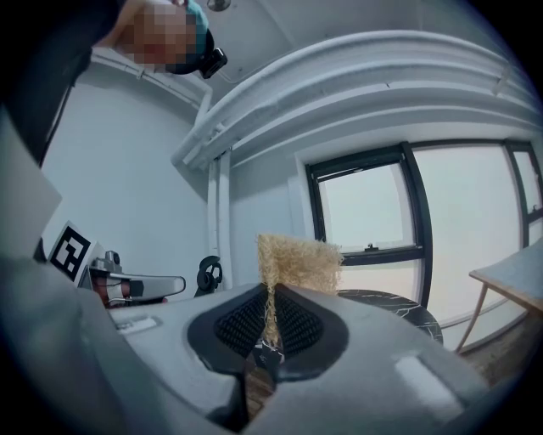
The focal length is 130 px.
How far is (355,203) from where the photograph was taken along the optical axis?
100.2cm

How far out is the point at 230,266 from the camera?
1.023 meters

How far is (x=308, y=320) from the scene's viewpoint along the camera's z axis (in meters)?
0.061

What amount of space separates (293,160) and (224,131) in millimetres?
635

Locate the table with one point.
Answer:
[399,307]

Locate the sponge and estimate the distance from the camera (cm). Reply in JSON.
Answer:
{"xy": [297, 263], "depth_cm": 10.0}

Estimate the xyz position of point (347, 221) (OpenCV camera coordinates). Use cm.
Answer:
(65.8, 3.3, 103.8)

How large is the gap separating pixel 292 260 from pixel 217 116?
3.399 feet

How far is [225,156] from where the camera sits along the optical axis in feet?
3.690

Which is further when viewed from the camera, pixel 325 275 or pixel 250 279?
pixel 250 279

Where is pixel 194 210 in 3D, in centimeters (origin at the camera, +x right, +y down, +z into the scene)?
(-87.2, -8.2, 129.6)

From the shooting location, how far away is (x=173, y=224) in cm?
108.0

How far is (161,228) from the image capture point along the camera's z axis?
3.199ft

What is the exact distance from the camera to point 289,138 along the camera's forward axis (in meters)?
1.000

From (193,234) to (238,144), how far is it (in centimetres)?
104.0

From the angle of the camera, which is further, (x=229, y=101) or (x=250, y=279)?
(x=250, y=279)

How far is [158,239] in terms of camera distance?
0.935 m

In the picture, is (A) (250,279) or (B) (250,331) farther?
(A) (250,279)
